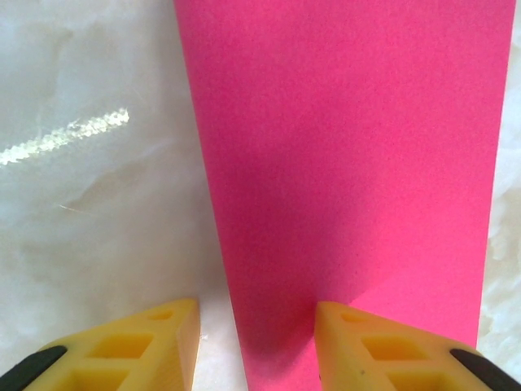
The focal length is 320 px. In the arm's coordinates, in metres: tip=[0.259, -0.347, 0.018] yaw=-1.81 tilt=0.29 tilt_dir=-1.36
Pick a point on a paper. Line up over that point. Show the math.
Paper: at (350, 147)
Spot straight below the gripper: (256, 312)
Offset right in the picture ≈ 0.025 m
Offset up in the picture ≈ 0.048 m
Picture right, in the arm's axes = (cos(yaw), sin(yaw)) = (cos(-1.81), sin(-1.81)) = (-0.237, -0.972)
Picture up, in the arm's axes = (-sin(yaw), cos(yaw)) = (0.972, -0.237)
Move = offset right * picture right + offset up * picture up = 0.025 * (-0.237, -0.972) + 0.048 * (0.972, -0.237) = (0.041, -0.036) m
New position = tip + move = (0.259, -0.347) + (0.041, -0.036) = (0.300, -0.383) m
Length of the move = sqrt(0.041^2 + (-0.036)^2) = 0.055 m
Lined up to begin with (within 0.02 m)? 0.055 >= 0.02, so no
